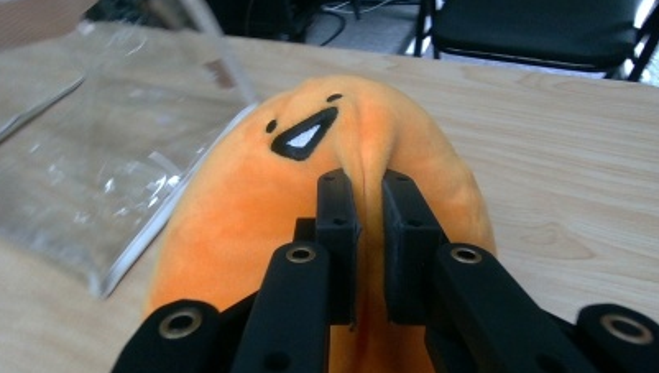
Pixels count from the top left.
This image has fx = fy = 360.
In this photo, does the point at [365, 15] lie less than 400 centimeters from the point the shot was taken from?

Yep.

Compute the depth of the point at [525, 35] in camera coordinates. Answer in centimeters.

Roughly 67.8 centimeters.

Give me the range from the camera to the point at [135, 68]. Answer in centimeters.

Roughly 42.2 centimeters.

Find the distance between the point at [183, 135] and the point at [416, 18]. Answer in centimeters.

Roughly 162.5 centimeters.

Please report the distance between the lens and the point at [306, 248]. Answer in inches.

Roughly 2.9 inches.

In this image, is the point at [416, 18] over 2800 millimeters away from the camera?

Nope.

